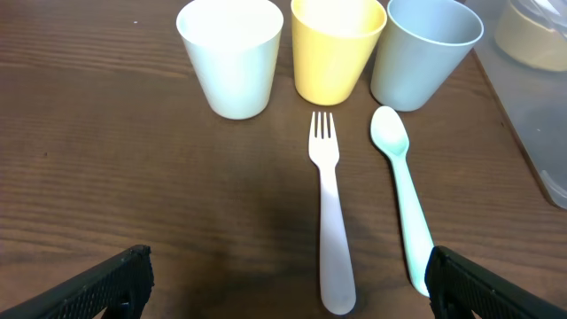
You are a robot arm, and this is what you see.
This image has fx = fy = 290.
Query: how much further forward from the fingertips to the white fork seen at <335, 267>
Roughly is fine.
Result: 3 inches.
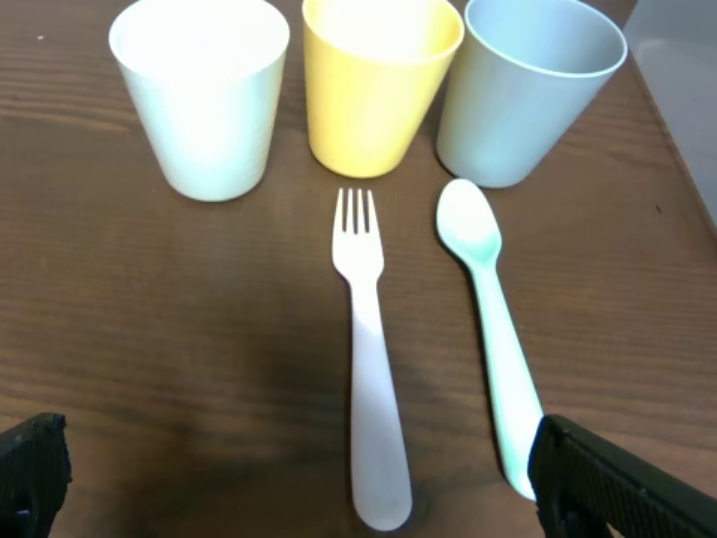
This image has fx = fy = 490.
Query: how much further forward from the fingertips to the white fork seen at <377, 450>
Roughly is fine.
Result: 3 inches.
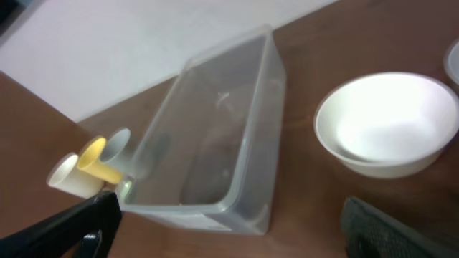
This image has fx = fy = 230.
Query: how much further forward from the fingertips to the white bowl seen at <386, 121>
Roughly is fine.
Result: 7 inches.
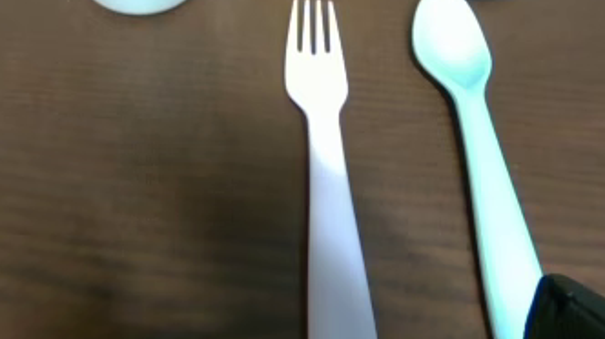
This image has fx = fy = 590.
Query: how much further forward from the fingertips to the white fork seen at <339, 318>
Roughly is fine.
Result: 3 inches.
